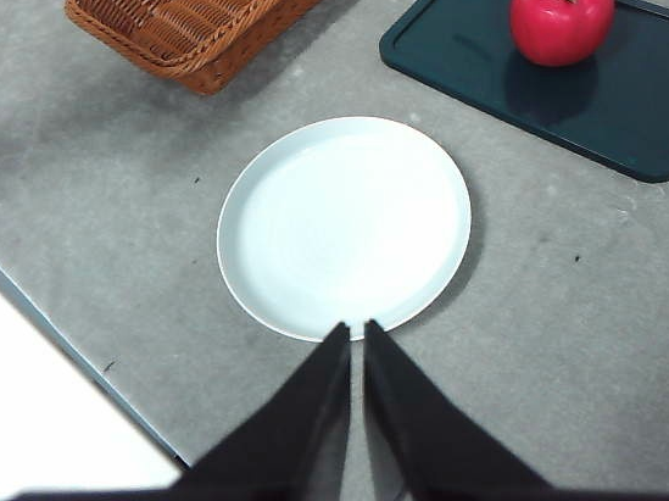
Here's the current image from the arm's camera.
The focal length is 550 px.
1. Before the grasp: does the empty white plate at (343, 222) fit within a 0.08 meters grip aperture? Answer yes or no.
no
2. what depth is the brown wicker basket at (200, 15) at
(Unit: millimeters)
566 millimeters
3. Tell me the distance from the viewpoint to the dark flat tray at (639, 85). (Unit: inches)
16.6 inches
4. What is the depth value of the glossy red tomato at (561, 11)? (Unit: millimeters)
397 millimeters
